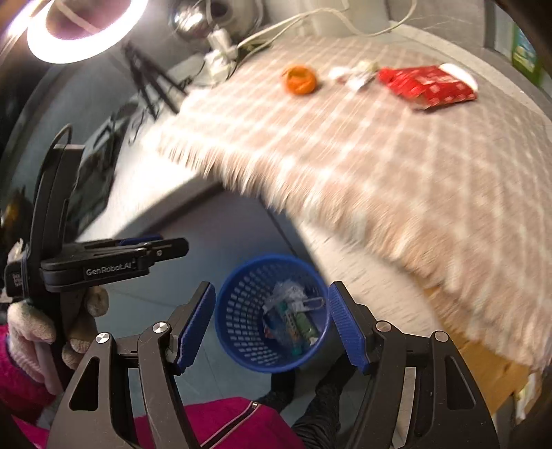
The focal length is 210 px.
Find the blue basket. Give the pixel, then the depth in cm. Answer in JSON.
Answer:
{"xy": [238, 332], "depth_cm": 46.7}

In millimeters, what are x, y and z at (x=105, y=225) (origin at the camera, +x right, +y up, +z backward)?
(-290, 8, -282)

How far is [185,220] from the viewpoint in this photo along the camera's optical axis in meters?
0.334

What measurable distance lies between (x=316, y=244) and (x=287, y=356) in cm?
45.2

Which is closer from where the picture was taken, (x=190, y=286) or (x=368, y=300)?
(x=368, y=300)

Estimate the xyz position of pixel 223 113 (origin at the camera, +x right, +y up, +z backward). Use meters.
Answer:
(-0.075, 0.177, -0.281)

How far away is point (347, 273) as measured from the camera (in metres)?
0.151

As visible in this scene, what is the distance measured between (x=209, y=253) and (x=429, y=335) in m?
0.423

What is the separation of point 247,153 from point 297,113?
0.087m

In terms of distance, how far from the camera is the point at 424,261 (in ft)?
0.353

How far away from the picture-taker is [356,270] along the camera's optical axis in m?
0.150

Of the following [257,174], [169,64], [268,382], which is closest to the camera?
[257,174]

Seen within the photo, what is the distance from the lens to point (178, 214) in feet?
1.021

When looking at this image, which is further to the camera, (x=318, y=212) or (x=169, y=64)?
(x=169, y=64)

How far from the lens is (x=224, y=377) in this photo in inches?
33.62

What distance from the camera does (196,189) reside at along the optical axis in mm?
268

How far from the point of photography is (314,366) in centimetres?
76.7

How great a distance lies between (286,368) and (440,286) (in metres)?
0.327
